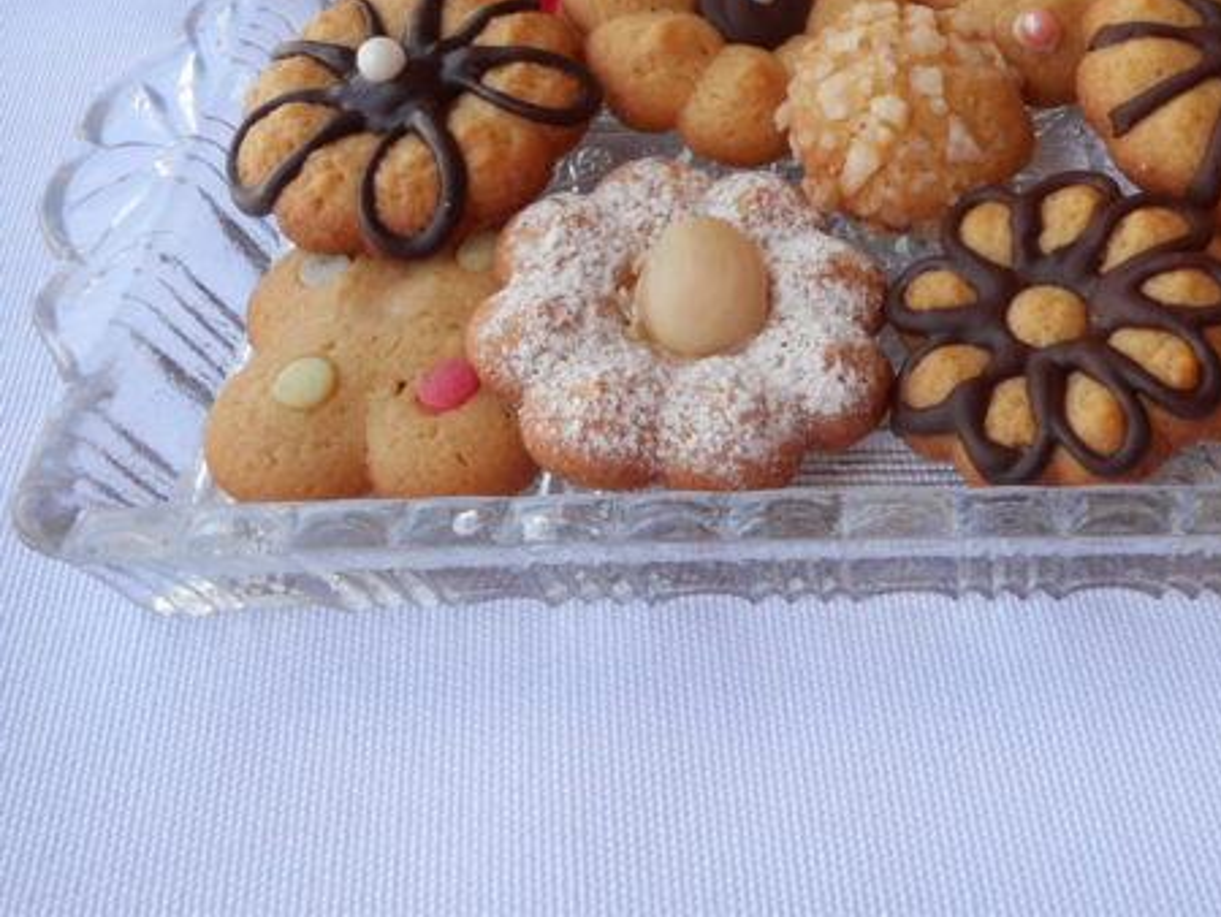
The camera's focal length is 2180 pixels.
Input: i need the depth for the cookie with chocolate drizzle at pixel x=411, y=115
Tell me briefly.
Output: I'd estimate 333 millimetres.
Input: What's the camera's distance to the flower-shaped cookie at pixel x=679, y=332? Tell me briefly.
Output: Depth: 321 millimetres.
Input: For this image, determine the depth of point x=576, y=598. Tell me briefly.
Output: Around 312 millimetres.
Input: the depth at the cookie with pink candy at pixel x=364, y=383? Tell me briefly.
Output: Estimated at 319 millimetres.
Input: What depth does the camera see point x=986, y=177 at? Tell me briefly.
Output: Somewhere near 343 millimetres.
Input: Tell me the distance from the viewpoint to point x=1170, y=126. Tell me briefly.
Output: About 331 millimetres.
